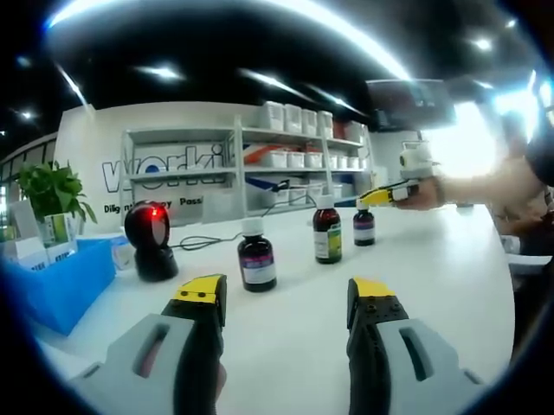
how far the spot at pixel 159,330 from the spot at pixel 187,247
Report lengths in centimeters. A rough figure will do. Approx. 49 centimeters
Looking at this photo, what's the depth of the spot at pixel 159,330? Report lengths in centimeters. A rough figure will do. Approx. 5 centimeters
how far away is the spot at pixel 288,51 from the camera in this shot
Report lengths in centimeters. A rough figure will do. Approx. 213 centimeters
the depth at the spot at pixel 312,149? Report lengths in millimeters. Approx. 3249 millimeters
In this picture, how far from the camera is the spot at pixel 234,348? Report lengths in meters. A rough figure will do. Approx. 0.11 meters
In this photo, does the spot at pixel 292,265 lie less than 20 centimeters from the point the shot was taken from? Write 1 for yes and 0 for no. 0
